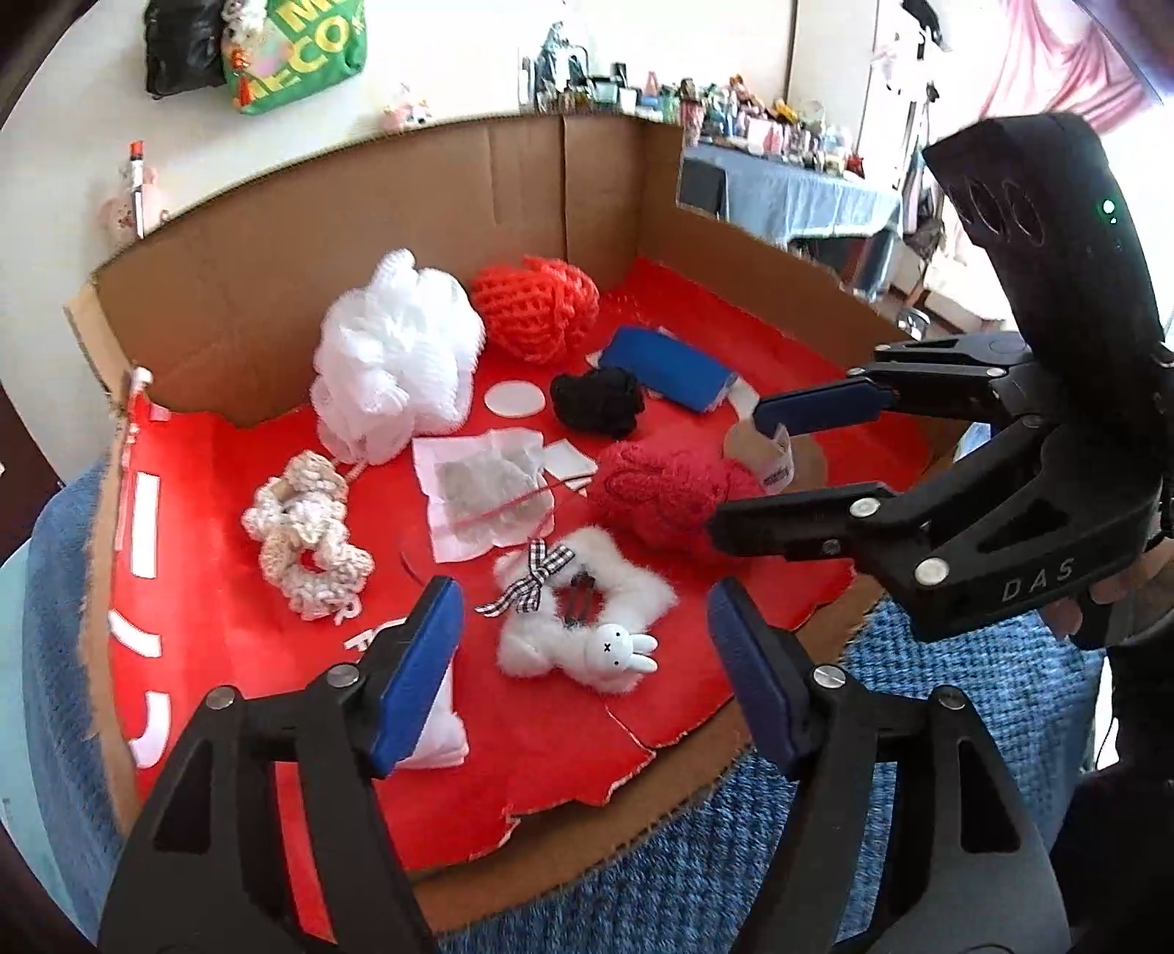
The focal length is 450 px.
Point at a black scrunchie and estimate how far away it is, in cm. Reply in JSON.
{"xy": [599, 400], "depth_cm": 20.6}
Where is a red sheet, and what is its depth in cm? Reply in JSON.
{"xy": [243, 646], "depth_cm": 12.4}
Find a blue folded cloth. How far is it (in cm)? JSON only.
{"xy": [676, 366], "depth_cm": 24.3}
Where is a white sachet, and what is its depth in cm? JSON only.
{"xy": [481, 492], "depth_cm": 17.9}
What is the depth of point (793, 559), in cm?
11.0
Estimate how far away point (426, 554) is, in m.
0.17
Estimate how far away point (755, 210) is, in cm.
84.8
